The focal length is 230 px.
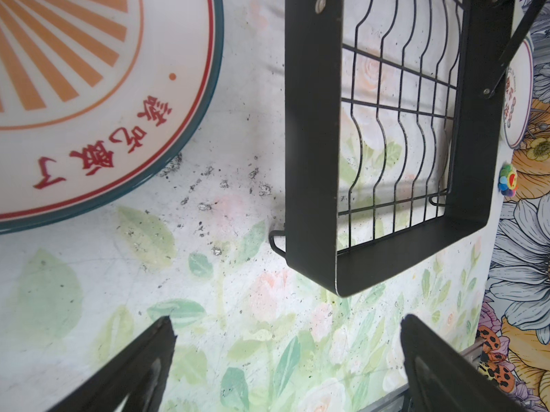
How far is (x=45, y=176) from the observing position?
111mm

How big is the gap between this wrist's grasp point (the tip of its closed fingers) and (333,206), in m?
0.062

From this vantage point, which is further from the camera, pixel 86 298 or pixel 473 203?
pixel 473 203

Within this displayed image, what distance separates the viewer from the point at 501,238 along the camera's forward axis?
59.0 centimetres

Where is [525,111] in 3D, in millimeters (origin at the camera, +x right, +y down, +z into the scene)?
(568, -201, 483)

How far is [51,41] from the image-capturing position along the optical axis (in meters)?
0.112

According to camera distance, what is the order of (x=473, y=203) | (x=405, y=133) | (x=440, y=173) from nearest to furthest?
1. (x=405, y=133)
2. (x=473, y=203)
3. (x=440, y=173)

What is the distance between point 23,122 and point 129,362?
4.46 inches

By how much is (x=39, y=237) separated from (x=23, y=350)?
54 mm

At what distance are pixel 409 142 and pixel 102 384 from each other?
0.325 meters

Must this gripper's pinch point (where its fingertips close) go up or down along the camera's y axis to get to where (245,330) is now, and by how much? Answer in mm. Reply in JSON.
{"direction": "down", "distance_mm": 47}

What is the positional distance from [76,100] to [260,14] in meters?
0.125

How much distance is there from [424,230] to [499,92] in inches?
7.04

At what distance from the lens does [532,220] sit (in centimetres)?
54.4

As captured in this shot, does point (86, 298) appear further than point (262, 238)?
No

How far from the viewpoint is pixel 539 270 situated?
20.72 inches

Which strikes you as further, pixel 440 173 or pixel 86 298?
pixel 440 173

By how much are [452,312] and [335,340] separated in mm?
346

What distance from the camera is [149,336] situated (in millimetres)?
83

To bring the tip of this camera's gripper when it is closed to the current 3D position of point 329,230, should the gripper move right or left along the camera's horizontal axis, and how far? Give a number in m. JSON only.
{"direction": "right", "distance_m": 0.026}

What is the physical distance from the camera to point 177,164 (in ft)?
0.493

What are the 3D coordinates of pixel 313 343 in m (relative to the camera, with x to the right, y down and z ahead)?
(0.041, 0.132, 0.241)

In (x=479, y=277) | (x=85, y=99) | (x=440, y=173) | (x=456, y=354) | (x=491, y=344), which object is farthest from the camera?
(x=491, y=344)

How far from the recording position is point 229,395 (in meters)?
0.196

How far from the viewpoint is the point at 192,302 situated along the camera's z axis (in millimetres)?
168

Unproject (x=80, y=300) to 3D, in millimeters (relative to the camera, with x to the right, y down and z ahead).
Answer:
(-106, 48, 136)

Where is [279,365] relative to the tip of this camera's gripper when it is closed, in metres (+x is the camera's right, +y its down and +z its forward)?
(0.000, 0.091, 0.125)
